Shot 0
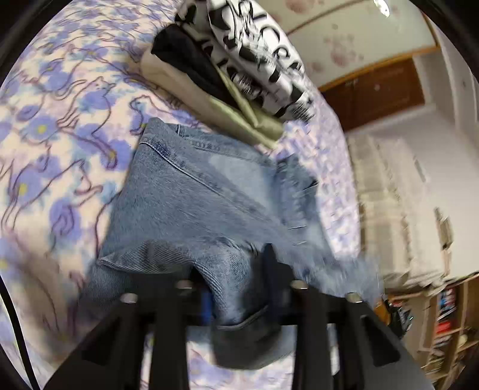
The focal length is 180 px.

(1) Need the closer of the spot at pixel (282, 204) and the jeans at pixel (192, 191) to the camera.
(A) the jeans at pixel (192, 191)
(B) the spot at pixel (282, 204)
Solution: (A)
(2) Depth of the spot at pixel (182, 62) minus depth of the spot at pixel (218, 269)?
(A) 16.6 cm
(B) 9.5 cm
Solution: (B)
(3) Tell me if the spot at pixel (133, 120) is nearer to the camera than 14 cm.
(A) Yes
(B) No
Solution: (B)
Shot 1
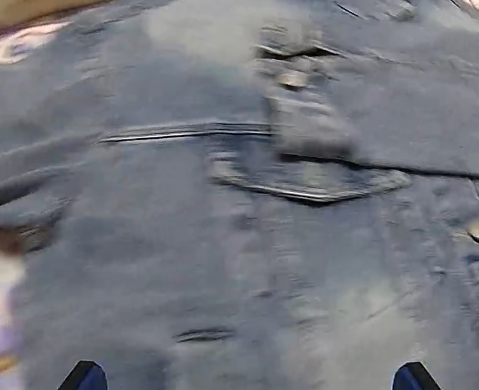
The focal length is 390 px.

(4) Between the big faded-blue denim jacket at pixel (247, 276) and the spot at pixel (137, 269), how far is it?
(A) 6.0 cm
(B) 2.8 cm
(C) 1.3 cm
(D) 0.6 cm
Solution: (A)
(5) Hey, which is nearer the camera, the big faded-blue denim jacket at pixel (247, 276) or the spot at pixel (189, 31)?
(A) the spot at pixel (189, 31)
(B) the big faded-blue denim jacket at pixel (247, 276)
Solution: (B)
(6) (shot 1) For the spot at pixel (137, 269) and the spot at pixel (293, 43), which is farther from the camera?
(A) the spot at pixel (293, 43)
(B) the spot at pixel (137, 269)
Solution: (A)
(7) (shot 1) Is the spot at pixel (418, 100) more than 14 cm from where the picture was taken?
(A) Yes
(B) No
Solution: (A)
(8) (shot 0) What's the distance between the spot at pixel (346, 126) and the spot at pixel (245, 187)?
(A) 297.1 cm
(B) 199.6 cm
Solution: (A)
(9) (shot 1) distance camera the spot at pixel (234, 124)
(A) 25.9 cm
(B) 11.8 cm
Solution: (A)
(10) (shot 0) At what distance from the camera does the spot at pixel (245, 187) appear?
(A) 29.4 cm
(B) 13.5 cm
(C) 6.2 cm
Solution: (A)
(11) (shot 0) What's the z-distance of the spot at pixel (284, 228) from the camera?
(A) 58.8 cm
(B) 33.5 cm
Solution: (B)
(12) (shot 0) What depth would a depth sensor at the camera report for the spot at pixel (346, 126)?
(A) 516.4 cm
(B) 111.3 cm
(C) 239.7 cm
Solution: (C)
